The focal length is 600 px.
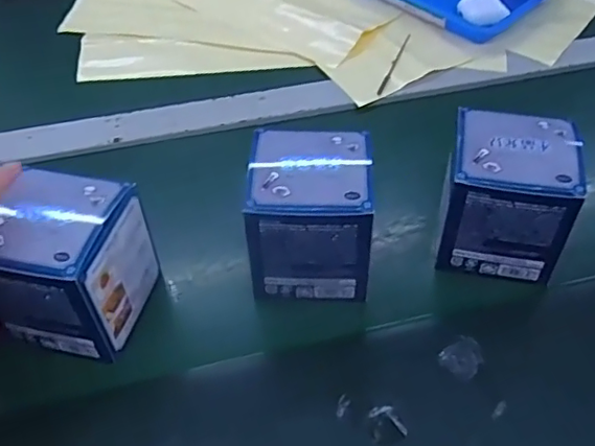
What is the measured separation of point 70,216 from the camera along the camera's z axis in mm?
362

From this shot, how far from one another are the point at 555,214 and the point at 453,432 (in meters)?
0.151

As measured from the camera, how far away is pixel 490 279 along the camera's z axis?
43.8 cm

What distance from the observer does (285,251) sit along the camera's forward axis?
39.1 cm

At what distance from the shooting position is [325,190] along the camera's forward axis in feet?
1.226

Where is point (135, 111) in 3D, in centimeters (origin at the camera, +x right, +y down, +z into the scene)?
(-15.6, -10.8, 58.5)

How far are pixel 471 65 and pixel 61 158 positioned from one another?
0.407 m

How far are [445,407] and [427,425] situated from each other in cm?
1.6

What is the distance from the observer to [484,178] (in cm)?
37.8

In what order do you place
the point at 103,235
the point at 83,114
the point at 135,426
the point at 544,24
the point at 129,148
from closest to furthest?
the point at 103,235 < the point at 135,426 < the point at 129,148 < the point at 83,114 < the point at 544,24

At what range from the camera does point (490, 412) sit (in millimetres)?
363

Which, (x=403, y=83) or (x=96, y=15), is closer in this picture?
(x=403, y=83)

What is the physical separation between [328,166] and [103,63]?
0.355 metres

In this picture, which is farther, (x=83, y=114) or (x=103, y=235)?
(x=83, y=114)

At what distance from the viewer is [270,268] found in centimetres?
40.7

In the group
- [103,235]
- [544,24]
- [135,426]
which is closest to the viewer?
[103,235]

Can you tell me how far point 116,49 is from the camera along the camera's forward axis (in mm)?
640

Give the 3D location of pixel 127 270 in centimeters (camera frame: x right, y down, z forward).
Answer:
(-10.9, 3.0, 39.0)

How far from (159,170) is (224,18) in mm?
222

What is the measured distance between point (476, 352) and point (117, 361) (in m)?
0.243

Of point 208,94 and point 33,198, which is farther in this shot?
point 208,94

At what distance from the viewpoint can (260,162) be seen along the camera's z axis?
38.9 cm

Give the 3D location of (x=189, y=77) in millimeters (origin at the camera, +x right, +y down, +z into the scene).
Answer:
(-110, -150, 620)
